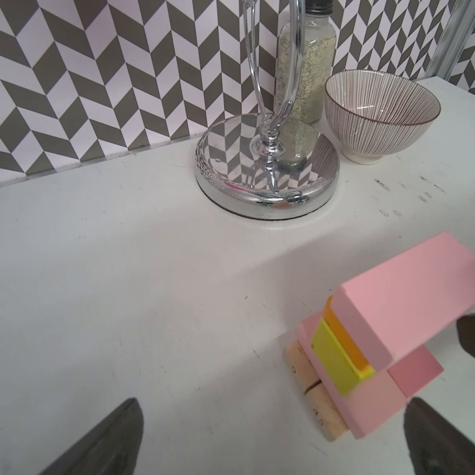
Prompt: Right or left: which way would the small tan wood block at (332, 426) need to move to be horizontally centred in the frame?
Response: left

Prompt: The chrome stand at (266, 167) is where the small tan wood block at (332, 426) needs to go. Does it have to move closer to the camera or farther from the camera?
Response: farther

Prompt: in the picture, is the chrome stand at (266, 167) down or up relative to the small tan wood block at (332, 426)?
Response: up

